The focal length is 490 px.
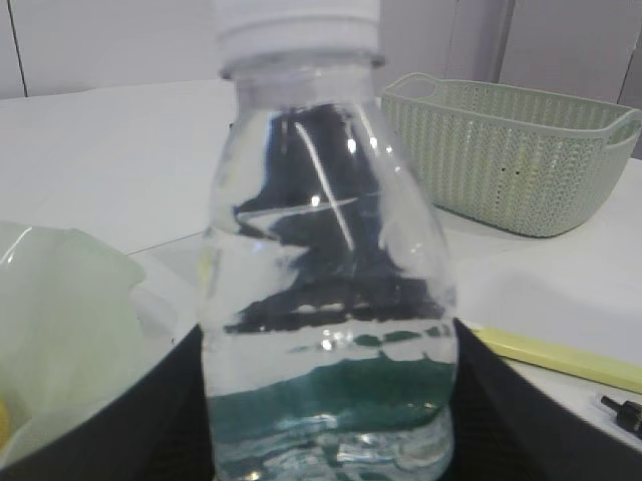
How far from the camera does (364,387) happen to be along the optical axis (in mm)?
89

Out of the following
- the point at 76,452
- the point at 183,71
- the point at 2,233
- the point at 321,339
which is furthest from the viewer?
the point at 183,71

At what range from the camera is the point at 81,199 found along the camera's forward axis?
401mm

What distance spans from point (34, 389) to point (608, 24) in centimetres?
171.8

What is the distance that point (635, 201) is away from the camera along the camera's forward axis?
45.3cm

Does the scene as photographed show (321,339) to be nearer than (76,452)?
No

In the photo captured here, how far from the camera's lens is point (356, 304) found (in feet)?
0.302

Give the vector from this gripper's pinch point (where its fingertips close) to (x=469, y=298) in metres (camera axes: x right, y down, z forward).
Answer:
(0.088, 0.013, 0.180)

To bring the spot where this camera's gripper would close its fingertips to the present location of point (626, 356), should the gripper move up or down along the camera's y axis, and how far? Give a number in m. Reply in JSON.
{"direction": "down", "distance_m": 0.037}

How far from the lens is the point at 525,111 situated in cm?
52.6

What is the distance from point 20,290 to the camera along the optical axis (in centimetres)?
25.4

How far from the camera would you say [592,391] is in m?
0.234

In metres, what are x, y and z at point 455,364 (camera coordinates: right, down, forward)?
(0.026, 0.027, 0.097)

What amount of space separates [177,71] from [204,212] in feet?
2.169

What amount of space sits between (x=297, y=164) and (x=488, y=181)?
349 millimetres

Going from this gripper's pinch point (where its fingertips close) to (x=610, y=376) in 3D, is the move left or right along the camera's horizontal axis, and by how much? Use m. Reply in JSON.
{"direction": "right", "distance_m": 0.138}

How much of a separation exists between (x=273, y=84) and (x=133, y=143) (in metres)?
0.482

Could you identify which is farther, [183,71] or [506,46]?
[506,46]

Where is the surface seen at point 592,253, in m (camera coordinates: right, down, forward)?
(0.196, 0.021, 0.361)

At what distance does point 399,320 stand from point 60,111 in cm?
65.4

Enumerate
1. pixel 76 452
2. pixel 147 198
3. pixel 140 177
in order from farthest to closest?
1. pixel 140 177
2. pixel 147 198
3. pixel 76 452

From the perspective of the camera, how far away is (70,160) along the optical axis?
0.478 m

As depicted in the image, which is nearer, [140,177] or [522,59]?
[140,177]

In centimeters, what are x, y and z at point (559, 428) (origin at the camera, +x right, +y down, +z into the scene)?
(3.5, 3.0, 7.4)

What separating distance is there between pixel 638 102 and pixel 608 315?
1532mm

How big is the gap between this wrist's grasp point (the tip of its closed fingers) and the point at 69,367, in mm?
155

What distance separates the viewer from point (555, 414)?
0.078m
